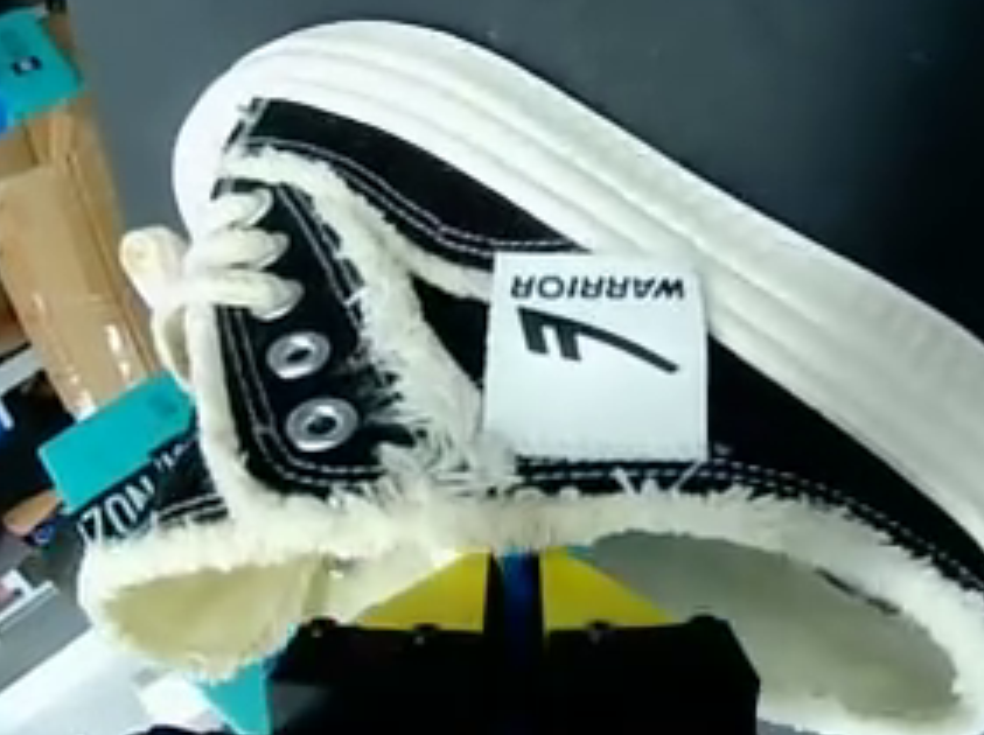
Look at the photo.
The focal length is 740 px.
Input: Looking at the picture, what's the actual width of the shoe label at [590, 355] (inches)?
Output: Approximately 1.4 inches.
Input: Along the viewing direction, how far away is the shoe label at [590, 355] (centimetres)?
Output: Approximately 11.4 centimetres.
